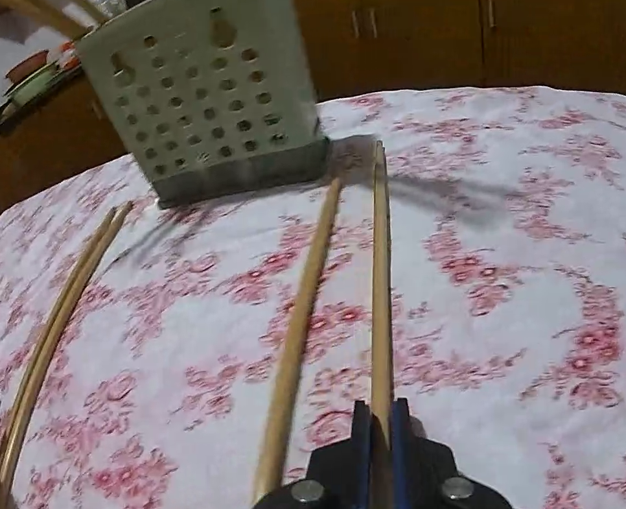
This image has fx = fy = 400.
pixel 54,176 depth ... 1649 millimetres
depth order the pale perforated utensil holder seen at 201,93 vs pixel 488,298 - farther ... the pale perforated utensil holder seen at 201,93
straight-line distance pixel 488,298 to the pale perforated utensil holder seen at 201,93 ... 194 millimetres
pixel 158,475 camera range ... 130 millimetres
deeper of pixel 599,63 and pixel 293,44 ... pixel 599,63
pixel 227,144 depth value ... 245 millimetres
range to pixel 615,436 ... 91 millimetres
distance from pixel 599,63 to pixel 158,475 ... 1580 millimetres
